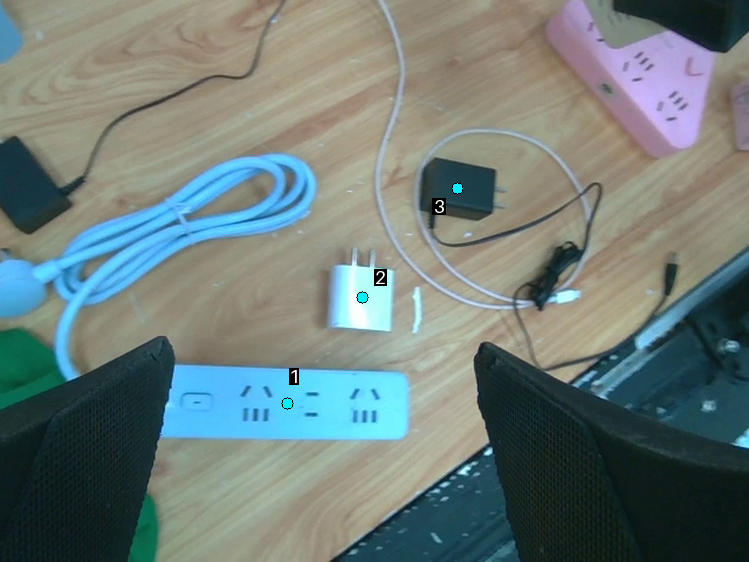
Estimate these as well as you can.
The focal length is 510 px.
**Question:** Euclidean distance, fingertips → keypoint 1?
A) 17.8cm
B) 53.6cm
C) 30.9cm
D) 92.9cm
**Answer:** A

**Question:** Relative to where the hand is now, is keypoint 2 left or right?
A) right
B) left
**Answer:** A

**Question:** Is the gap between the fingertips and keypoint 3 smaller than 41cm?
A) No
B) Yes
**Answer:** B

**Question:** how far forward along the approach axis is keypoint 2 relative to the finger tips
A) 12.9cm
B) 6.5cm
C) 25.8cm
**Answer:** A

